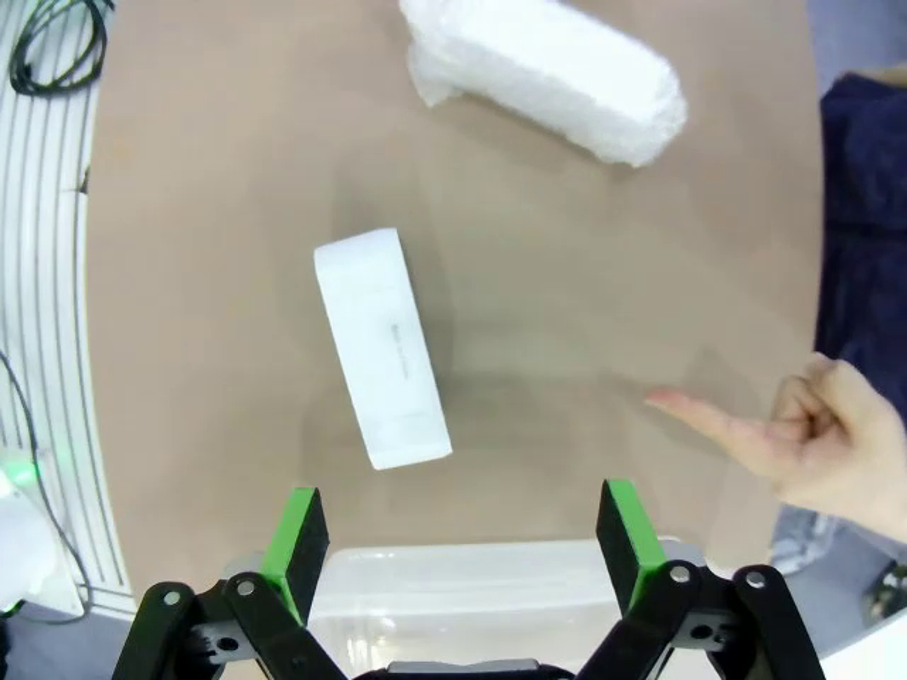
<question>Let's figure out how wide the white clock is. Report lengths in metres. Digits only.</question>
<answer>0.047</answer>
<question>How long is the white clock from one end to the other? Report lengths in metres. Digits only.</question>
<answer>0.131</answer>
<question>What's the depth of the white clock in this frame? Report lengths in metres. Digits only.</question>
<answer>0.275</answer>
